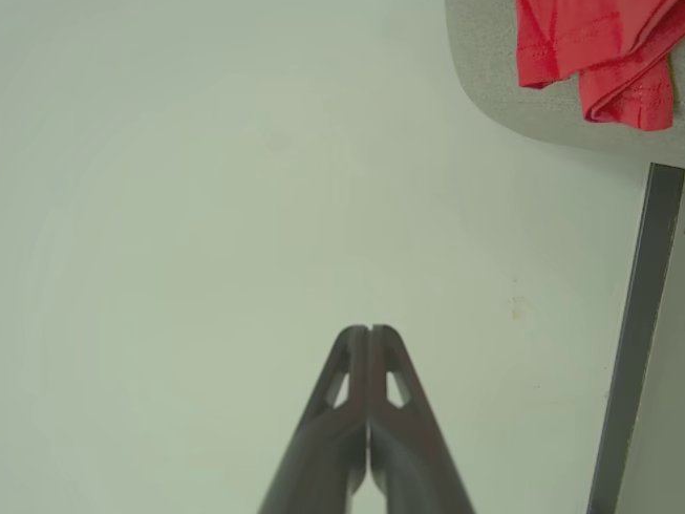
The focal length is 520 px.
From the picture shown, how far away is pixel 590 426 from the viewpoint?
72.7 centimetres

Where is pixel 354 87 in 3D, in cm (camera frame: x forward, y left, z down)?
(56.6, -1.5, -17.6)

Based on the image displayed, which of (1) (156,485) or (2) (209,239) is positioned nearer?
(2) (209,239)

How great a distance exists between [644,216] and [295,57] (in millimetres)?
459

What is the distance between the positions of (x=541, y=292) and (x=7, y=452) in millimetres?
725

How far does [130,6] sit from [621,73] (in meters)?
0.479

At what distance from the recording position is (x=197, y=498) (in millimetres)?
720

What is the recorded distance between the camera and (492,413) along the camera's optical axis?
27.86 inches

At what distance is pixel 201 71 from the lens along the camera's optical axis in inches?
21.81

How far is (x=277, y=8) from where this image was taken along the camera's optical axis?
53.9 cm

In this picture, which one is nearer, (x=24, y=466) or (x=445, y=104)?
(x=445, y=104)

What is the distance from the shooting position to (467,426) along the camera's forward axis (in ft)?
2.338

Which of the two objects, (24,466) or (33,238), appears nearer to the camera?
(33,238)

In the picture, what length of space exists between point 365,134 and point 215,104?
0.157m

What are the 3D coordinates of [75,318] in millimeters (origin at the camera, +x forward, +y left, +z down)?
(624, 310, 73)

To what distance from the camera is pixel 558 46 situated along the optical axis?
0.231m

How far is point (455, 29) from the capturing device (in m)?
0.429
